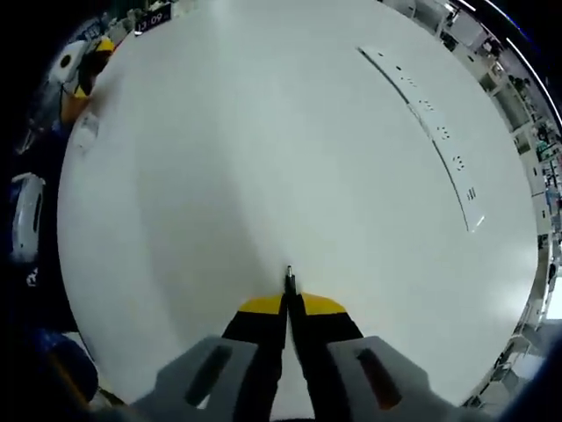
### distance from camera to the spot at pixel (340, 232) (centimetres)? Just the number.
13.9

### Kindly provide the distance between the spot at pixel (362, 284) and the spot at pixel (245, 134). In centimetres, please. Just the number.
15.9

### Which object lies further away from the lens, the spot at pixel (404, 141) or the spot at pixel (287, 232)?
spot at pixel (404, 141)

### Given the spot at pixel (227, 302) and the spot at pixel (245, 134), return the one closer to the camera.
spot at pixel (227, 302)

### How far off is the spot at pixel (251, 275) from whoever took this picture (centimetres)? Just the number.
13.0

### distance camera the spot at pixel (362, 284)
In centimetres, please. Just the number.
13.3

